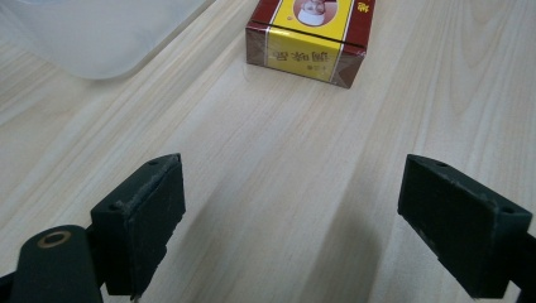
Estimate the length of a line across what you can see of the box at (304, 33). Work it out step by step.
True size ≈ 5.8 cm
Edge pixels: (248, 24), (367, 45)
Size in pixels = sqrt((367 - 248)^2 + (45 - 24)^2) = 121 px
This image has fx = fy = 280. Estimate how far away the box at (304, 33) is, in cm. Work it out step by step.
Distance from the camera = focal length * true size / size in pixels = 280 * 5.8 / 121 = 13.4 cm
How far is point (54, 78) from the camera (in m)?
0.143
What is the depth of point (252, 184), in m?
0.120
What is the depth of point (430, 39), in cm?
16.8
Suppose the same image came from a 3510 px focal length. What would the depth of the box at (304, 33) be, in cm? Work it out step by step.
Distance from the camera = focal length * true size / size in pixels = 3510 * 5.8 / 121 = 168.2 cm
